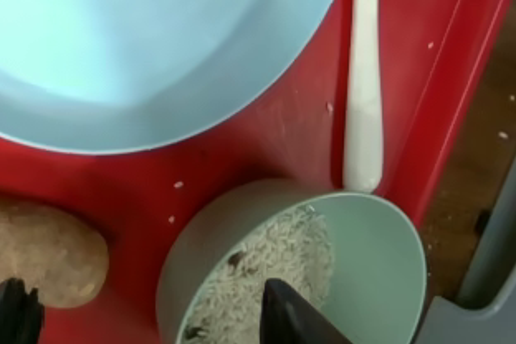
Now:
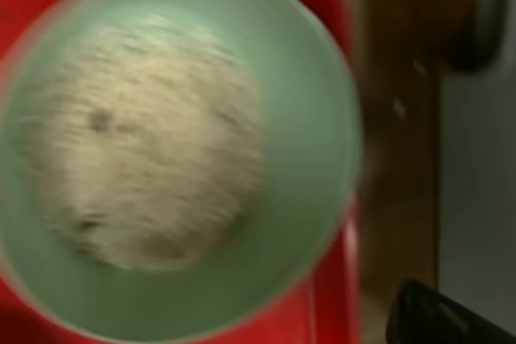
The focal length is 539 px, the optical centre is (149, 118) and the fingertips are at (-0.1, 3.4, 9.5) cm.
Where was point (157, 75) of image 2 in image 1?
[285, 239]
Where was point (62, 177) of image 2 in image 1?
[195, 290]
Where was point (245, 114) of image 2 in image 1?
[318, 283]
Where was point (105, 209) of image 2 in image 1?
[209, 326]
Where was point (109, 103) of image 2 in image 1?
[248, 247]
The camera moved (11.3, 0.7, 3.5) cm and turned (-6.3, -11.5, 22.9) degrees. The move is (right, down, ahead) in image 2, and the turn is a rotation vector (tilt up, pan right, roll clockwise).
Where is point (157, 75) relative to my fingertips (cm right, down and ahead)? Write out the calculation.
Match in image 1: (285, 239)
Lens distortion: small
Corrected for the turn = (285, 239) rotated by (6.3, 11.5, -22.9) degrees = (431, 98)
Shift in x = 431 - 157 = 274 px
Pixels from centre = 431 - 149 = 282 px
Depth = (focal length * move right - pixels from centre * move ahead) / shift = (539 * 11.3 - 282 * 3.5) / 274 = (6090.7 - 987) / 274 = 5103.7 / 274 = 18.6 cm
Right of the camera = (x - centre x) * depth / focal length = (157 - 149) * 18.6 / 539 = 0.3 cm
Down from the camera = (y - centre y) * depth / focal length = (75 - 118) * 18.6 / 539 = -1.5 cm
From the fingertips = (right, down, depth) - fingertips = (0.3, -1.5, 18.6) - (-0.1, 3.4, 9.5) = (0.4, -4.9, 9.1) cm
Is that point where the fingertips would close? no
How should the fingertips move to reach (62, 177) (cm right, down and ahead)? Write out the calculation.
Match in image 1: (195, 290)
Lens distortion: small
Corrected for the turn = (195, 290) rotated by (6.3, 11.5, -22.9) degrees = (356, 181)
Shift in x = 356 - 62 = 294 px
Pixels from centre = 356 - 149 = 207 px
Depth = (focal length * move right - pixels from centre * move ahead) / shift = (539 * 11.3 - 207 * 3.5) / 294 = (6090.7 - 724.5) / 294 = 5366.2 / 294 = 18.3 cm
Right of the camera = (x - centre x) * depth / focal length = (62 - 149) * 18.3 / 539 = -3.0 cm
Down from the camera = (y - centre y) * depth / focal length = (177 - 118) * 18.3 / 539 = 2.0 cm
From the fingertips = (right, down, depth) - fingertips = (-3.0, 2.0, 18.3) - (-0.1, 3.4, 9.5) = (-2.9, -1.4, 8.8) cm
Is that point where the fingertips would close? no
